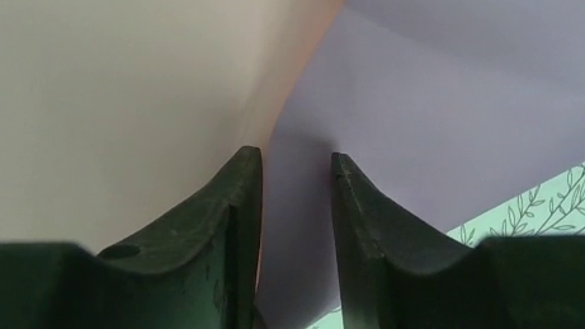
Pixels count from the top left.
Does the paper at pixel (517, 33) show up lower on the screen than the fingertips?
No.
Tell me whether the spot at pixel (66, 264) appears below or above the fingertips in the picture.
The spot at pixel (66, 264) appears below the fingertips in the picture.
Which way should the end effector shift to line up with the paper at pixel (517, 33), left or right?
It's right for the paper at pixel (517, 33).
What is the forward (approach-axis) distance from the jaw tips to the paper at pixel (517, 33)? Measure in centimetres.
3.9 centimetres forward.
